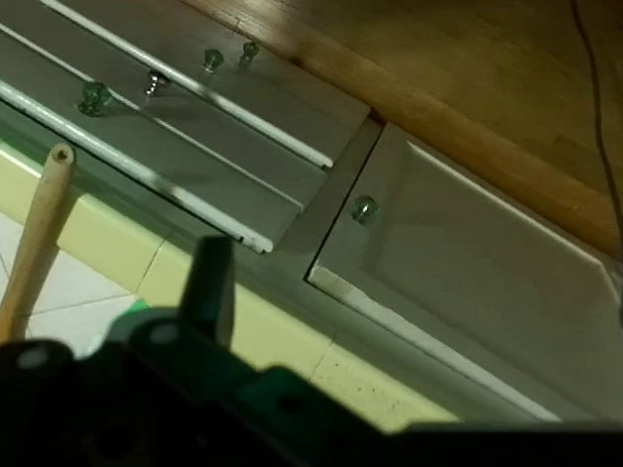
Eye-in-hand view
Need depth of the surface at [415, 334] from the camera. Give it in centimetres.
64.4 centimeters

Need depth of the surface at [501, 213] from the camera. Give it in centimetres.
121.2 centimeters

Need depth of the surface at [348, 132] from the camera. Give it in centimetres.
109.8 centimeters

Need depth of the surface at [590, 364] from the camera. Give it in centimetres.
79.1 centimeters

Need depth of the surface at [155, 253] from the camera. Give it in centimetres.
56.7 centimeters

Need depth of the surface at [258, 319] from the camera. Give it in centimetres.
56.9 centimeters

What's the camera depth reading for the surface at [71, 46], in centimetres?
83.3 centimeters

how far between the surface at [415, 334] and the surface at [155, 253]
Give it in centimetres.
23.7 centimeters

